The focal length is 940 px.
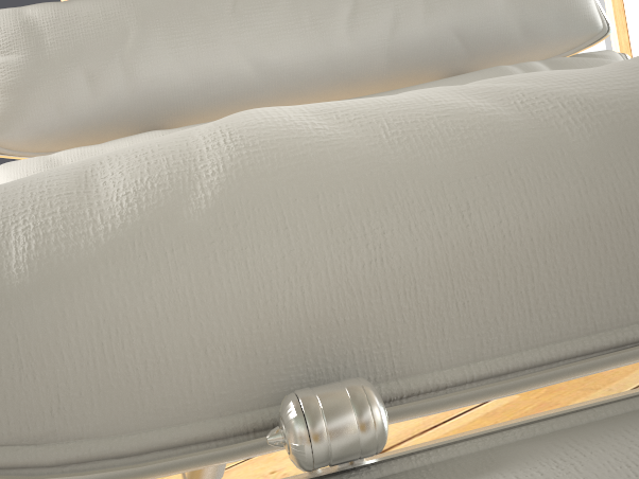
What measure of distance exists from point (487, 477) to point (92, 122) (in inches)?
23.1

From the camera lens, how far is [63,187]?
0.27 metres

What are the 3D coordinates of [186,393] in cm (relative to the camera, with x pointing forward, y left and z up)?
(25, 4, -4)

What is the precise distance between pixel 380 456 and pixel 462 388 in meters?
0.03

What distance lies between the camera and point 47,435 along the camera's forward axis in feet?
0.80

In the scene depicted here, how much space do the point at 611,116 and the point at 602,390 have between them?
0.90 meters

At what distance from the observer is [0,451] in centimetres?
24

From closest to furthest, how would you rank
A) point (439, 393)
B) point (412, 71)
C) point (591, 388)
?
1. point (439, 393)
2. point (412, 71)
3. point (591, 388)

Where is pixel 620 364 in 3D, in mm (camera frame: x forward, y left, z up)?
(278, -86, -35)

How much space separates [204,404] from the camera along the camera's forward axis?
25cm

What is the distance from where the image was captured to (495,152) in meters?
0.28

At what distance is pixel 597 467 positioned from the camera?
0.23 m

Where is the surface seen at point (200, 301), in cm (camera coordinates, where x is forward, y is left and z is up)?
(25, 3, -2)

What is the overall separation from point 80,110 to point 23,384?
0.53 metres

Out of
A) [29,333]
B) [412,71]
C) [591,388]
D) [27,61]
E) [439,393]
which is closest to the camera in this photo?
[29,333]

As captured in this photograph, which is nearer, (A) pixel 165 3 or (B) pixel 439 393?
(B) pixel 439 393

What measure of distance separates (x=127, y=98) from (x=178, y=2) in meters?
0.09

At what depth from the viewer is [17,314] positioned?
0.24 meters

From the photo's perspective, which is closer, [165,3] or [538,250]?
[538,250]

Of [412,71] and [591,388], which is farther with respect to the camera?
[591,388]

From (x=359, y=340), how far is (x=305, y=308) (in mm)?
17

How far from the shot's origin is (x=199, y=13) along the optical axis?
0.76 meters

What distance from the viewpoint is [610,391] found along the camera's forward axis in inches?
44.3
